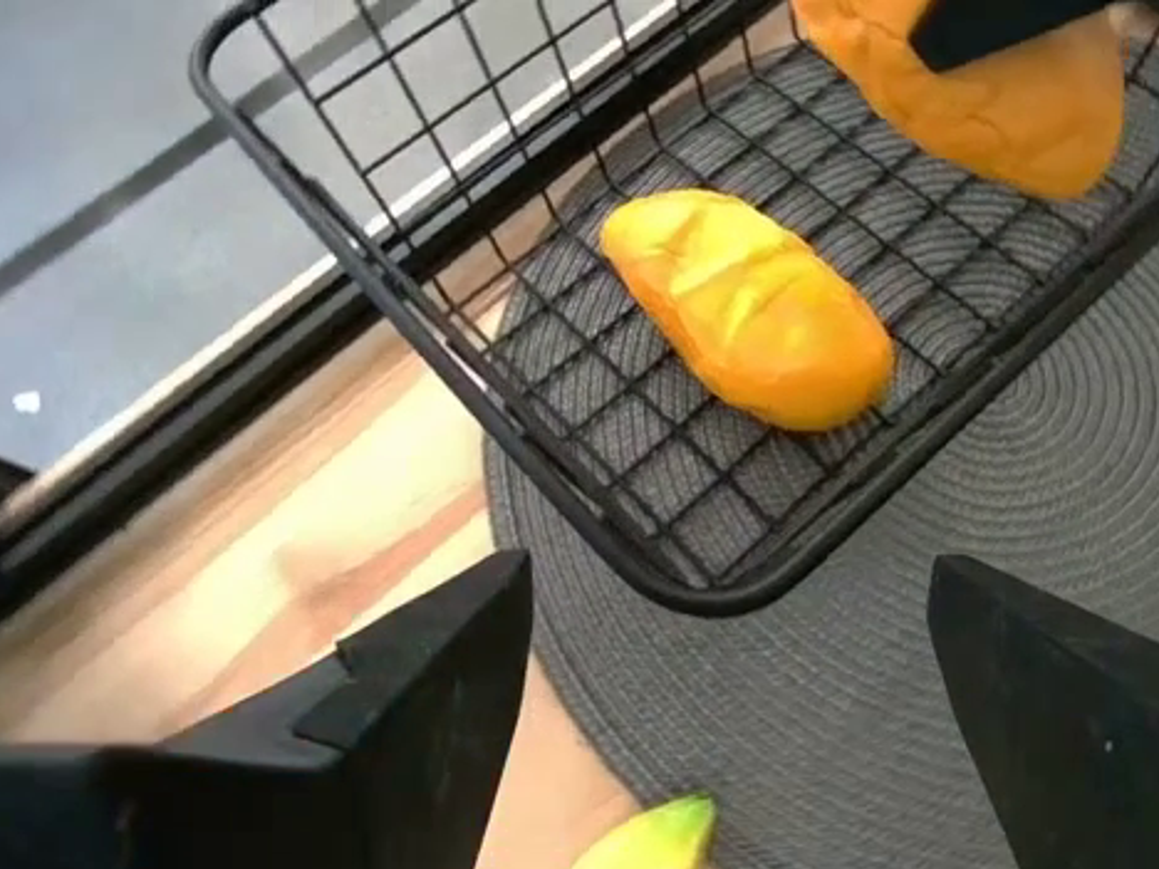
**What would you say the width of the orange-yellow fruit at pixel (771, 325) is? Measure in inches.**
About 2.2 in

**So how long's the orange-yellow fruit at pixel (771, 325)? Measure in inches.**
About 4.1 in

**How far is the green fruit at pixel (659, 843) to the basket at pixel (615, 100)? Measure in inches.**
About 11.4 in

